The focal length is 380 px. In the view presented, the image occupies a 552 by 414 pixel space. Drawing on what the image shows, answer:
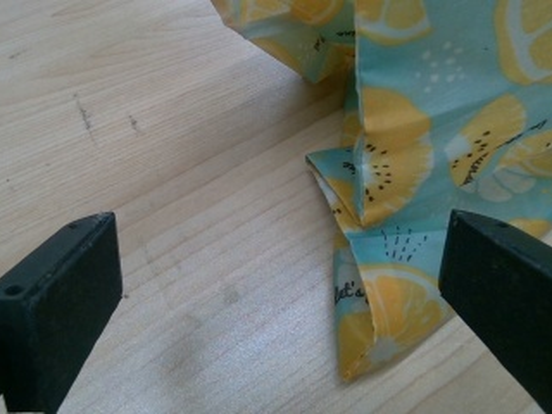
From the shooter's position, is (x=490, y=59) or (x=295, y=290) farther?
(x=295, y=290)

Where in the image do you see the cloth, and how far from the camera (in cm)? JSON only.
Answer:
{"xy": [435, 130], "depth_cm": 11.5}

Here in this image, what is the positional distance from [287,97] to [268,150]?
0.116 feet

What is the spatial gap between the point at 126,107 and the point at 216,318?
11.9 cm

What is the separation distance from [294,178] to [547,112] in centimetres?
8.8

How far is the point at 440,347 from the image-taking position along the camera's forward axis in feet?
0.432

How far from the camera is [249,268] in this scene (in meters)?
0.144

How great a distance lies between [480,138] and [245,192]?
0.087m

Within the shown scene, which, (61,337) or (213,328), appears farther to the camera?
(213,328)

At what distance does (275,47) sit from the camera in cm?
15.8

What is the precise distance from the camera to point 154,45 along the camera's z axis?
211 mm

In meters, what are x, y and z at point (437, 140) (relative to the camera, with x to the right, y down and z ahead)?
(0.048, -0.020, 0.117)

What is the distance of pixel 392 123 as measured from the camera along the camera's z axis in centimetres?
11.1

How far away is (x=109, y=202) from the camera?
0.158m

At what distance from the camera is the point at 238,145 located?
17.4cm

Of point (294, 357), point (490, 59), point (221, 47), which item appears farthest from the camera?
point (221, 47)

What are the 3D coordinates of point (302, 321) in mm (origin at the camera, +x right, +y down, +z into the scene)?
(9, 41, 134)

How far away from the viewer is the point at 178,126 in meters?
0.180
